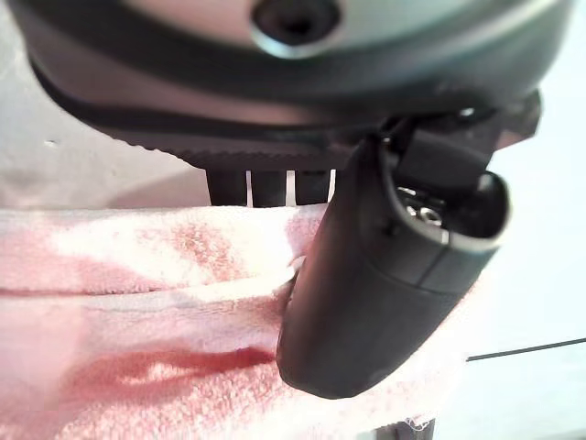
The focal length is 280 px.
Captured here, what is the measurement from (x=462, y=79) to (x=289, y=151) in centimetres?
3.5

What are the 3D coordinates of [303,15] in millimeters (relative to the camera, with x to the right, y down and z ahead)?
(1, -30, 39)

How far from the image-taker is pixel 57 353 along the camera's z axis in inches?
4.96

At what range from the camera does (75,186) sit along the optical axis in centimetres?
17.3

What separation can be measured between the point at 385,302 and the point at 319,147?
3.8 cm

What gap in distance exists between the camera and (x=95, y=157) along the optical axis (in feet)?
0.55

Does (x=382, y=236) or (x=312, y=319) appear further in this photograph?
(x=312, y=319)

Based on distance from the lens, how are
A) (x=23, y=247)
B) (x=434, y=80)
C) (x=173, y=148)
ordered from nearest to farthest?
(x=434, y=80), (x=173, y=148), (x=23, y=247)

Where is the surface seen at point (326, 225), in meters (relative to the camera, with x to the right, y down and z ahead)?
(0.008, -0.001, 0.071)

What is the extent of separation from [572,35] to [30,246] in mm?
303

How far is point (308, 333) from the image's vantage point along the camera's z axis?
8.5 cm

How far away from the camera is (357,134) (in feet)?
0.19

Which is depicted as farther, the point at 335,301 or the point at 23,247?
the point at 23,247

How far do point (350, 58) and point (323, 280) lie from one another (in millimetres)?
51

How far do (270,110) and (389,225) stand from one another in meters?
0.03

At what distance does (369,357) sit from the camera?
0.08 meters

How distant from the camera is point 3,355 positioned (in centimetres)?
12.6

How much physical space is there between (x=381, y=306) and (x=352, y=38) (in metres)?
0.05

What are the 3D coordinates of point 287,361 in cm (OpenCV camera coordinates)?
(-0.2, 4.6, 9.8)

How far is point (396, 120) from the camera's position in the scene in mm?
52

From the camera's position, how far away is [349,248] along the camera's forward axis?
0.06 metres

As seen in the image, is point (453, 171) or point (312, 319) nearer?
point (453, 171)

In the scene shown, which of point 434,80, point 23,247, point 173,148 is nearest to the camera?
point 434,80
